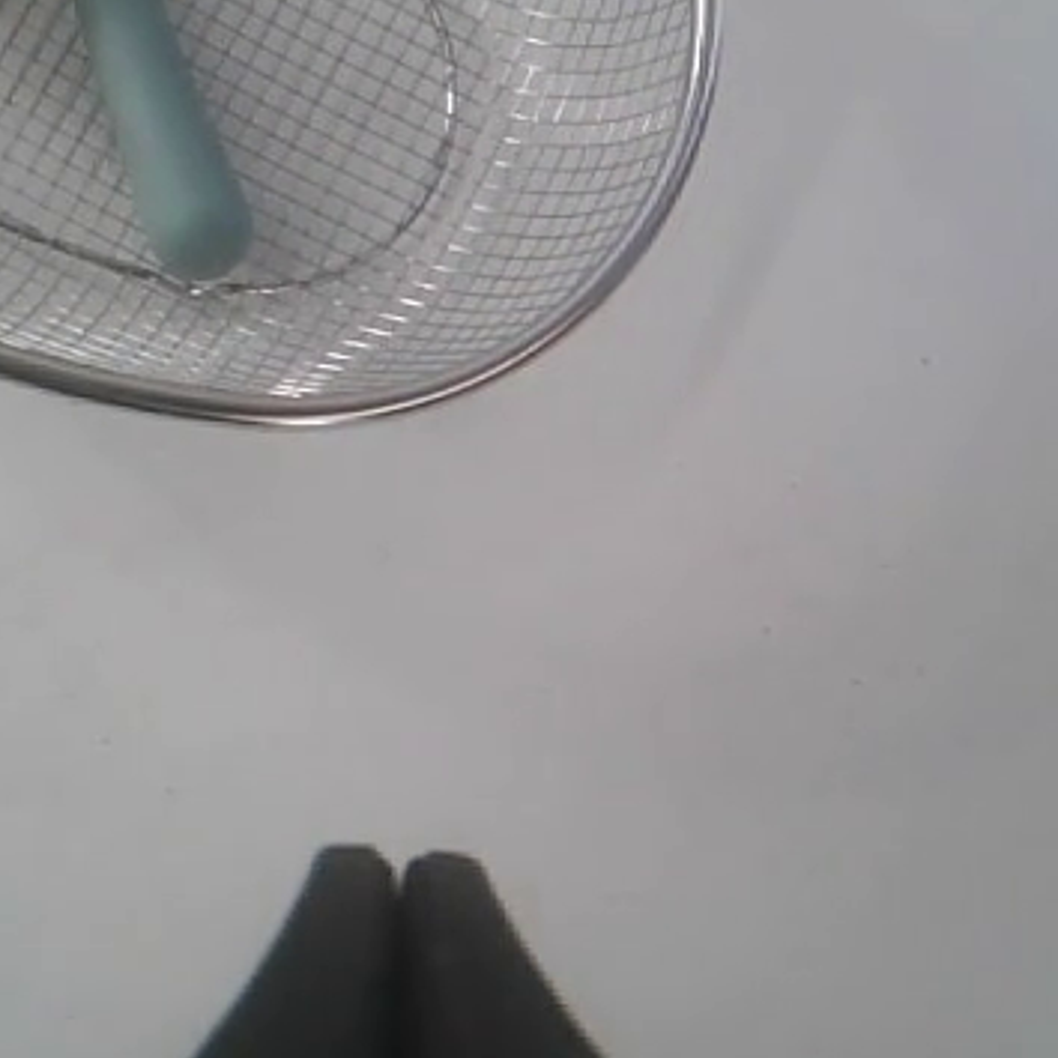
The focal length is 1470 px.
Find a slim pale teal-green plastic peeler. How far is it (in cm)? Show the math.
Location: (192, 204)
Opposite edges: (109, 108), (192, 76)
Span in the image = sqrt((192 - 109)^2 + (108 - 76)^2) = 89 px
True span ≈ 2.0 cm
Depth = focal length * true span / span in the image = 1470 * 2.0 / 89 = 33.0 cm
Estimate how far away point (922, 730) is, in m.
0.382
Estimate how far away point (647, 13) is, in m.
0.335
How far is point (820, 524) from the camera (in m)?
0.383
